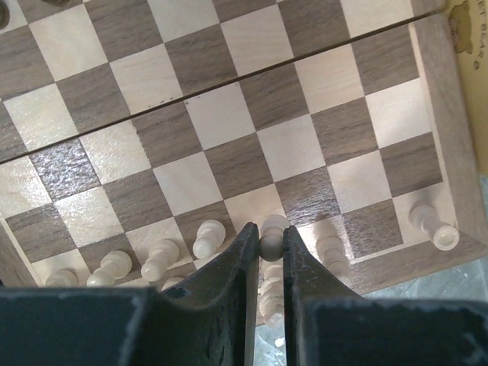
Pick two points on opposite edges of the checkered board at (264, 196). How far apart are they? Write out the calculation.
Real span ≈ 26.7 cm
Edge pixels: (29, 269), (467, 133)
Apparent span = √((467 - 29)² + (269 - 133)²) = 459 px
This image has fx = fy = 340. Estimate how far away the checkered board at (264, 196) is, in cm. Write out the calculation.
Depth = focal length · real span / apparent span = 340 · 26.7 / 459 = 19.8 cm
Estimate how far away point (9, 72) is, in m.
0.17
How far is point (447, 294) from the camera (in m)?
0.24
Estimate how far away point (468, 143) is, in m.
0.19
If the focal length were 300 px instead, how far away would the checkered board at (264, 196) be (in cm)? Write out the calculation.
Depth = focal length · real span / apparent span = 300 · 26.7 / 459 = 17.5 cm
